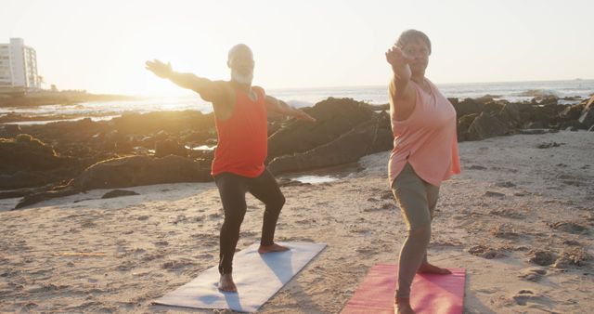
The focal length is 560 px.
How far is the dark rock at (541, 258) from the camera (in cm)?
535.5
